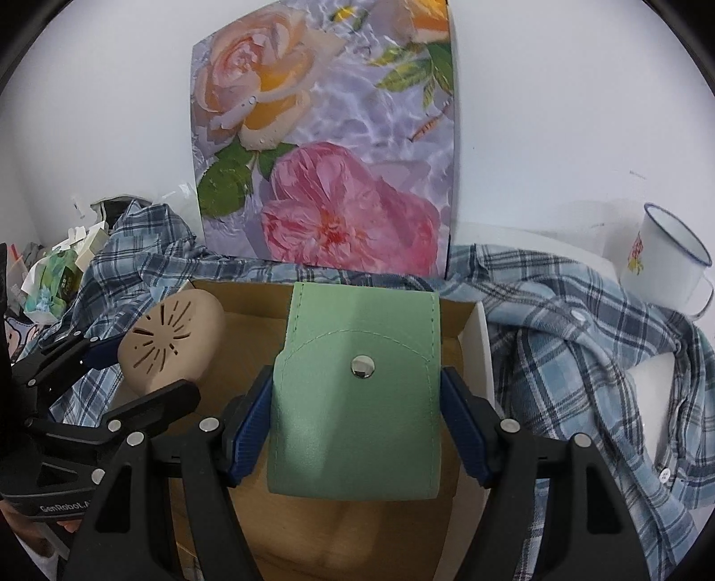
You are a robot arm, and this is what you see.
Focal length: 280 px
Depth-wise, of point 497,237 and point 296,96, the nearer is point 296,96.
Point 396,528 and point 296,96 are 32.6 cm apart.
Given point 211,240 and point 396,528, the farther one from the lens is point 211,240.
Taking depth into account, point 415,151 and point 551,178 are 18.7 cm apart.
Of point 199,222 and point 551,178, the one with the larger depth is point 199,222.
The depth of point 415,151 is 18.7 cm.
